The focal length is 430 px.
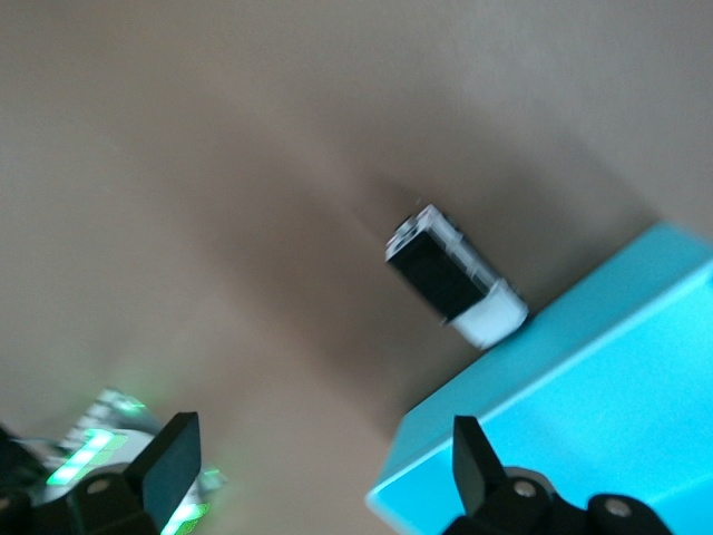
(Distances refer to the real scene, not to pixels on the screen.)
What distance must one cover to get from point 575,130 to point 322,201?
207mm

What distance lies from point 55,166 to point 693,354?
2.038ft

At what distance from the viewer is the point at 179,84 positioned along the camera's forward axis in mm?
375

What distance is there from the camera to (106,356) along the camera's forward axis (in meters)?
0.532

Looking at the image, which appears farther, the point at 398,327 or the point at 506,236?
the point at 398,327

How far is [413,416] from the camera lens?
15.87 inches

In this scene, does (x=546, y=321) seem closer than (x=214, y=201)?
Yes

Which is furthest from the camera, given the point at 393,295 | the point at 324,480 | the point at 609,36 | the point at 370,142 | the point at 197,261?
the point at 324,480

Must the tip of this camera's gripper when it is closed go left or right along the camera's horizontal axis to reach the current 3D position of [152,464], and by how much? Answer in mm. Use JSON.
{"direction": "left", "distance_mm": 46}

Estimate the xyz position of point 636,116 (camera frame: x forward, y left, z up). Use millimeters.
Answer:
(299, -194, 107)

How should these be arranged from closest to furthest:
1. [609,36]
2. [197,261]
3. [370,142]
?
[609,36]
[370,142]
[197,261]

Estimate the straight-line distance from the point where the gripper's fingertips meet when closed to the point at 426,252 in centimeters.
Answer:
18.1

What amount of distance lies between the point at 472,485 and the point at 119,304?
48.4 centimetres

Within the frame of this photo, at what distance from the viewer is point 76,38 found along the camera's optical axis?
15.07 inches

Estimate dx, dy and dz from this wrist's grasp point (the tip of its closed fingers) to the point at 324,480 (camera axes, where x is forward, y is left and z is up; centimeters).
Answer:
(35.4, 3.1, -19.6)

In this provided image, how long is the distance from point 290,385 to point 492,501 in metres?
0.395

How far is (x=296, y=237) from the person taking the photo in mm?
403

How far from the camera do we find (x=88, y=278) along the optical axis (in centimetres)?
49.0

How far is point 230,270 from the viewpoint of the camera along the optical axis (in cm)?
43.6

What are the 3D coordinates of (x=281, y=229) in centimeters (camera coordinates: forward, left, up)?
(40.4, 7.3, 3.8)

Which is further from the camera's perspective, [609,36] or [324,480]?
[324,480]

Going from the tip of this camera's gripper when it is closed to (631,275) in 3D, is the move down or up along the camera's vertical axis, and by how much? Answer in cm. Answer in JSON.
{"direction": "up", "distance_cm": 5.5}

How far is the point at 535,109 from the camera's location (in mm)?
314

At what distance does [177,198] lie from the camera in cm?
42.0

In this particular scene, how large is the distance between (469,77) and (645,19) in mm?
114

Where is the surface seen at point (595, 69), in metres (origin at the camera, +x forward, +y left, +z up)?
(0.295, -0.163, 0.138)

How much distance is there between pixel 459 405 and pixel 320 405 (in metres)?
0.186
